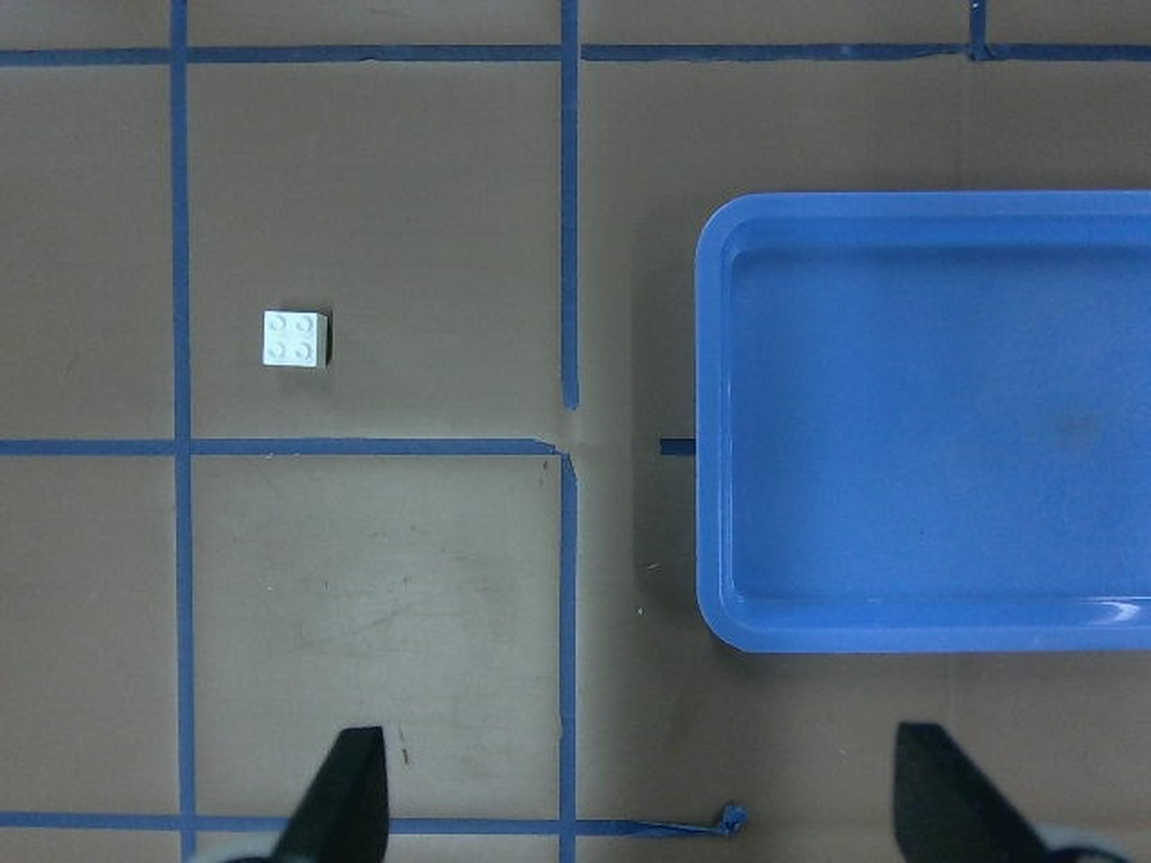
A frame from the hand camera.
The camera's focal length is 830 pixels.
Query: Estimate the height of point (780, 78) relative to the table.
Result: It's 0 mm up.
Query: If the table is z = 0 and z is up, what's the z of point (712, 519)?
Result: It's 34 mm up.
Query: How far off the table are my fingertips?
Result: I'd estimate 358 mm.
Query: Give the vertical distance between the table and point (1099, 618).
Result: It's 18 mm up.
